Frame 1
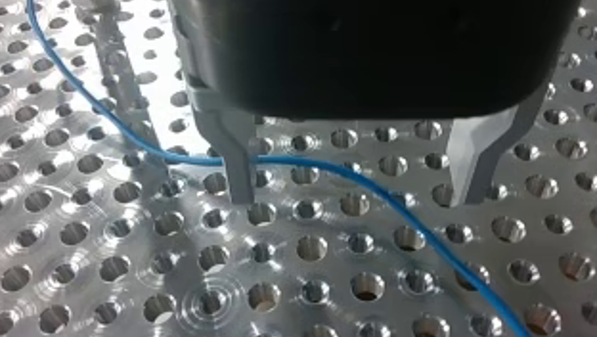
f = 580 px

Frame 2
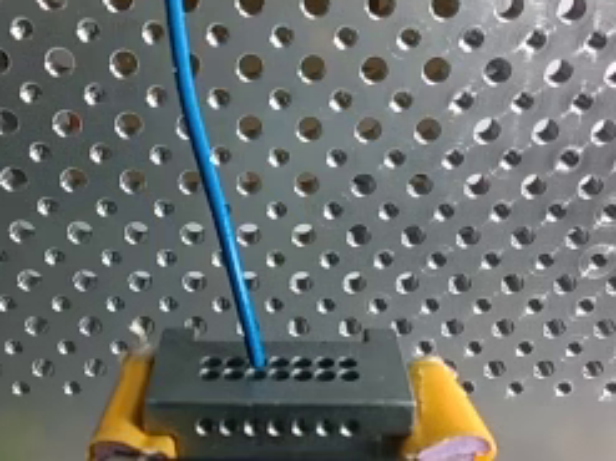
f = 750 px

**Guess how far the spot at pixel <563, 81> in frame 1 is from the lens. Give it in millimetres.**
205mm.

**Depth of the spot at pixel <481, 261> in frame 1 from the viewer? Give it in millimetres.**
160mm.

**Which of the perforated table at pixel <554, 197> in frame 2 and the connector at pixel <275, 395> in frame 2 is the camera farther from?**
The perforated table.

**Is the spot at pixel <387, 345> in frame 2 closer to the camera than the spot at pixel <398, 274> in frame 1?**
Yes.

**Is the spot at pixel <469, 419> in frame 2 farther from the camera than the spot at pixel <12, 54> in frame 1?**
No.

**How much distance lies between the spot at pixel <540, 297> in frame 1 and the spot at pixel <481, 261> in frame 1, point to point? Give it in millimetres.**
17mm.

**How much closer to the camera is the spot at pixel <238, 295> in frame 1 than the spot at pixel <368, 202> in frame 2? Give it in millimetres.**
109mm.

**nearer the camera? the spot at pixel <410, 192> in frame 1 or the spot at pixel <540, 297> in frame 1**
The spot at pixel <540, 297> in frame 1.

